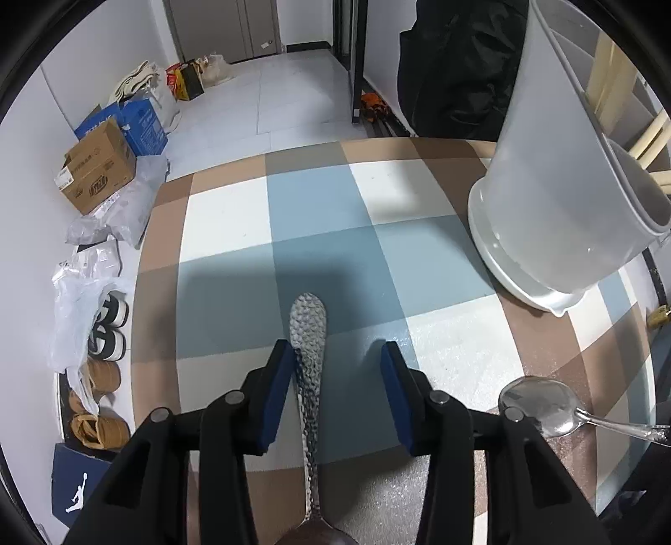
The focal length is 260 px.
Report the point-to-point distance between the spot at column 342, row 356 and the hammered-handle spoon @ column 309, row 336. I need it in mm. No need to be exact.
My estimate is 19 millimeters.

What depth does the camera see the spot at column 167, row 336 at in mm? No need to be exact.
It's 123 millimeters away.

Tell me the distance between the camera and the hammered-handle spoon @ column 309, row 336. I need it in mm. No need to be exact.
It's about 125 millimeters away.

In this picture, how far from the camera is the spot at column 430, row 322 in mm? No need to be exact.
130 millimeters.

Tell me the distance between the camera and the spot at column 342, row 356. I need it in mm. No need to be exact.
Approximately 123 millimeters.

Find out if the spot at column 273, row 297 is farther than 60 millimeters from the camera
Yes.

